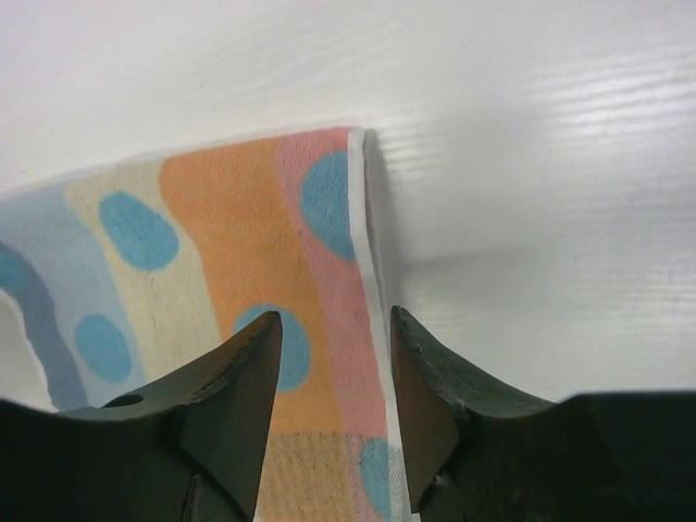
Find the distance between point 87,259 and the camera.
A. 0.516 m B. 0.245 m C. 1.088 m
B. 0.245 m
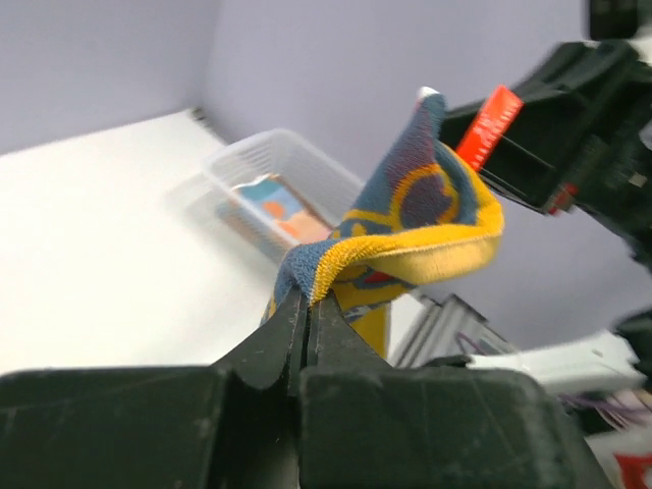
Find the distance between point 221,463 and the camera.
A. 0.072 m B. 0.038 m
B. 0.038 m
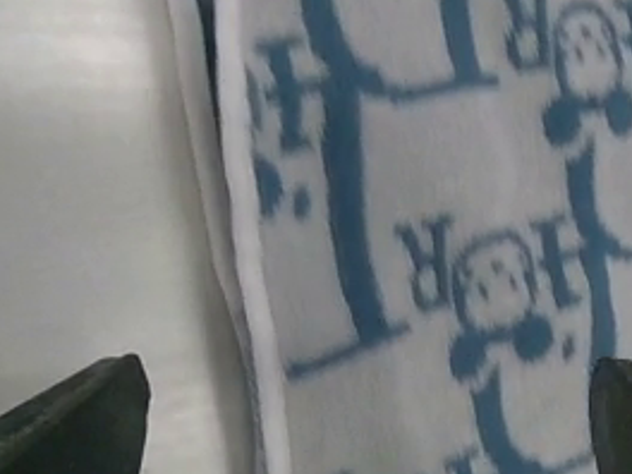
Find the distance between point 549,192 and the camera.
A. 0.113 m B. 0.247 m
B. 0.247 m
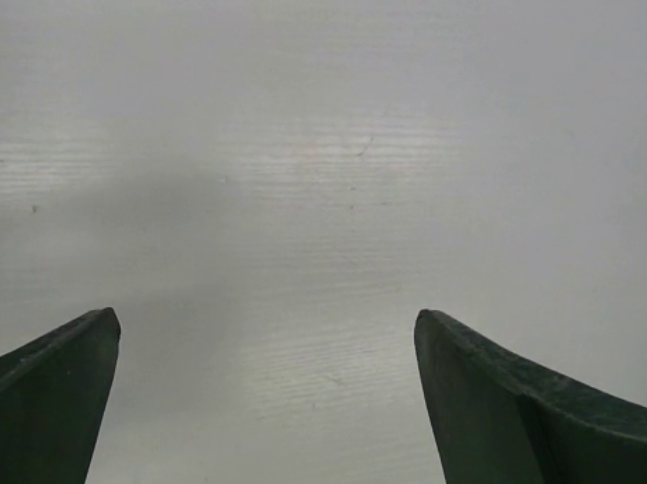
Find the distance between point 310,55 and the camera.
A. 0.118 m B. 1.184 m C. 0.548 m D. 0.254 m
D. 0.254 m
